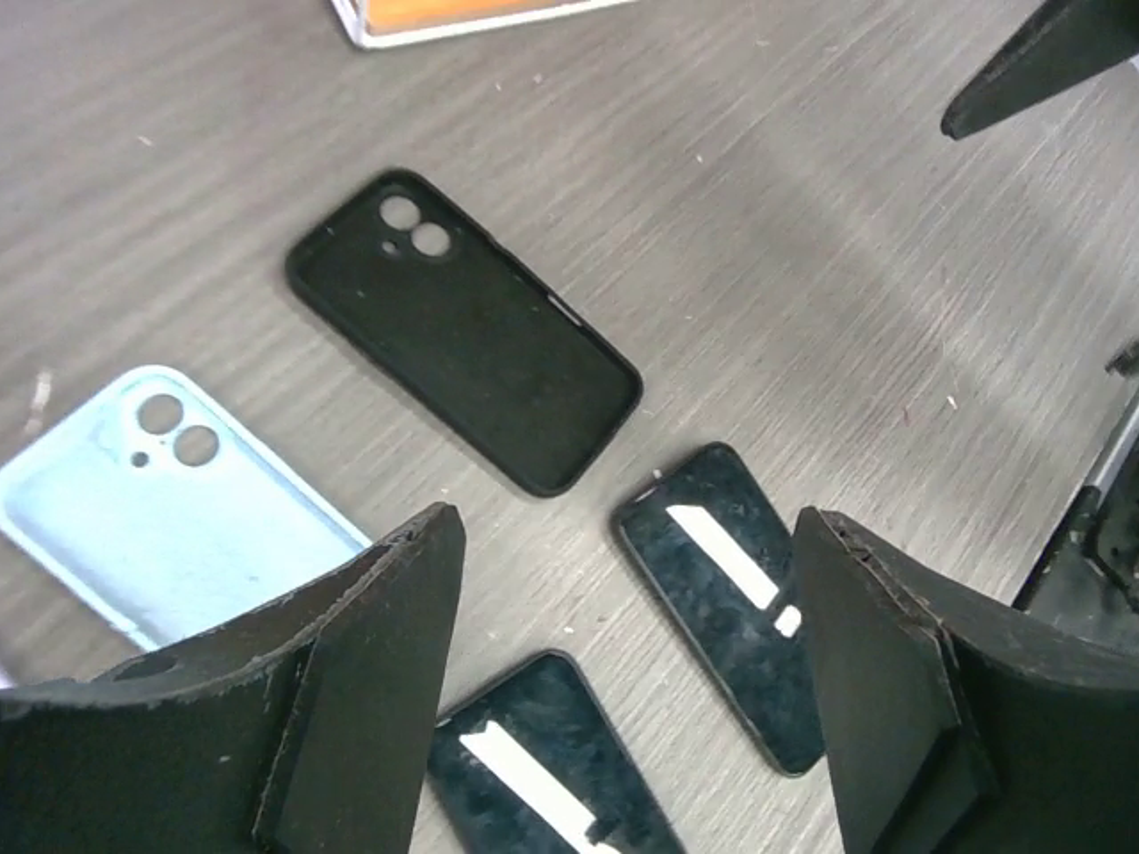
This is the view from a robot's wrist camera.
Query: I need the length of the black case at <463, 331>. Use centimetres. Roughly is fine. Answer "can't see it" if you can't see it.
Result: Looks like 15 centimeters.
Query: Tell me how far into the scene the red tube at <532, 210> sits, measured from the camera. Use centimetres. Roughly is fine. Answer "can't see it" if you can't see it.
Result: can't see it
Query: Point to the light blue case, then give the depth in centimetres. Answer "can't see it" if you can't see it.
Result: <168, 509>, 28 centimeters
